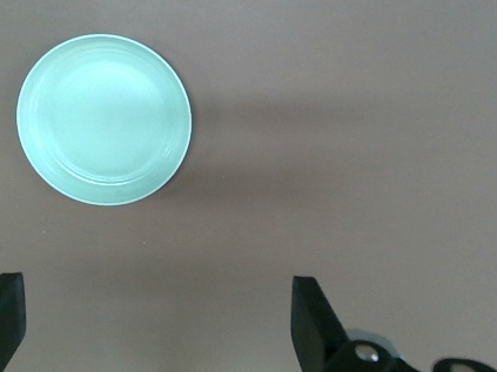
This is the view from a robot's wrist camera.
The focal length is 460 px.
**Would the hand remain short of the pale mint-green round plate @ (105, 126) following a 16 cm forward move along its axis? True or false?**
true

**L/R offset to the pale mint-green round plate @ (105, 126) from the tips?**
left by 8.9 cm

